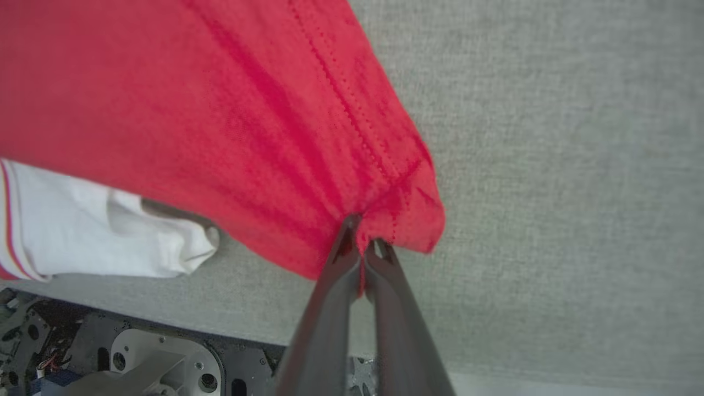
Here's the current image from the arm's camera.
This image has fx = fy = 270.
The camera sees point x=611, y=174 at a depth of 9.4 cm.
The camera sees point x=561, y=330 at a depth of 10.7 cm.
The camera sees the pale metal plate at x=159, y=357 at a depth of 36.2 cm.
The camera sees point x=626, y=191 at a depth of 9.4 cm.
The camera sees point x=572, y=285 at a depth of 10.3 cm.
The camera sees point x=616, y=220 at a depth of 9.6 cm.
